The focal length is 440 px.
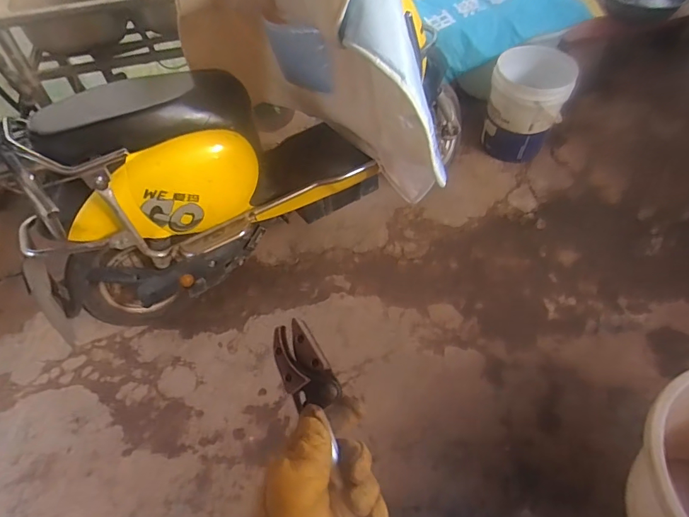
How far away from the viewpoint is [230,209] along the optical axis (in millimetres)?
1259

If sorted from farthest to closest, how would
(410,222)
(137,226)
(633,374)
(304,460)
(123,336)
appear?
(410,222), (123,336), (633,374), (137,226), (304,460)

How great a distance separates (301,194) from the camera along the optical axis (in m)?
1.389

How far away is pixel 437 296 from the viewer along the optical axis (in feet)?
4.855

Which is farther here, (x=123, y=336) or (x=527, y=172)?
(x=527, y=172)

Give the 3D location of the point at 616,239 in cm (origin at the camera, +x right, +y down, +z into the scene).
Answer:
(91.5, -6.5, 149.6)

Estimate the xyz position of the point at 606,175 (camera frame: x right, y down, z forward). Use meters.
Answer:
(0.972, -0.307, 1.647)

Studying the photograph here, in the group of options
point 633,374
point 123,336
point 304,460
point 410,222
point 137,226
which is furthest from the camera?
point 410,222

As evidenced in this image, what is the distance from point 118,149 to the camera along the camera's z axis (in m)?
1.047

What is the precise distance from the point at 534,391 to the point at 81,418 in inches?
52.32

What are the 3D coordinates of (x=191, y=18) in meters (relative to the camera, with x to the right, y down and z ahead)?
(-0.413, -0.646, 1.196)

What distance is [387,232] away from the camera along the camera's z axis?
5.406ft

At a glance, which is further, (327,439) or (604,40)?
(604,40)

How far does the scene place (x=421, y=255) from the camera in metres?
1.553

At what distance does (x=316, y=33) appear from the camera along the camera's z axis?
1.160m

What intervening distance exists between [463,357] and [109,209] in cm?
106.6

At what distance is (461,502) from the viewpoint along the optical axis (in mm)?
1112

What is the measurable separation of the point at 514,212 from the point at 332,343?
2.702ft

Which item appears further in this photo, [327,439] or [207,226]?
[207,226]

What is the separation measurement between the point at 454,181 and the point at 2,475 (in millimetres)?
1728

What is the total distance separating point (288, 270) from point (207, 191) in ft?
1.557

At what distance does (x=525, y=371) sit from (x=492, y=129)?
93.7 cm

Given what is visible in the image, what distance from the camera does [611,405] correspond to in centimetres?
126.8
